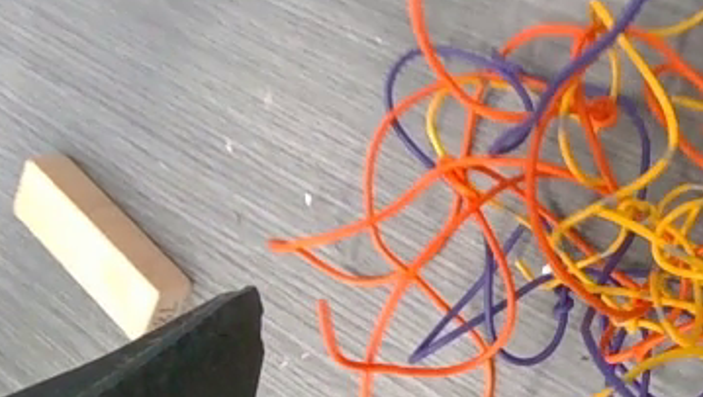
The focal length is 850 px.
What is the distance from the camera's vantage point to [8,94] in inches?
13.67

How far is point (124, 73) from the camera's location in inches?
11.94

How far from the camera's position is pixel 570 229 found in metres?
0.199

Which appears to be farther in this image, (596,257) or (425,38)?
(425,38)

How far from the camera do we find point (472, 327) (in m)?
0.226

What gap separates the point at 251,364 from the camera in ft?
0.499

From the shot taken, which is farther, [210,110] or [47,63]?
[47,63]

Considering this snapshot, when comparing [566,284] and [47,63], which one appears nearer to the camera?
[566,284]

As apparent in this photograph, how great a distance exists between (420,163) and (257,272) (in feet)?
0.243

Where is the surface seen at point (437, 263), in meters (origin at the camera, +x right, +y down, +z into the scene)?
(0.024, 0.018, 0.233)

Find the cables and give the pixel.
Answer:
[617,221]

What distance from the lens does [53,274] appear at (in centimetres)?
34.8

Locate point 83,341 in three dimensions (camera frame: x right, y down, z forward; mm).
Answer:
(-99, 55, 343)

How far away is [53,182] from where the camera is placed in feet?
1.031

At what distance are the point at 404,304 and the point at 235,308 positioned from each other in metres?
0.105

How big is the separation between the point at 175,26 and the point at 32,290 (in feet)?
0.446

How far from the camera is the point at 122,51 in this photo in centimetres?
30.2

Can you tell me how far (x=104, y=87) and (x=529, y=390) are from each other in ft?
0.597
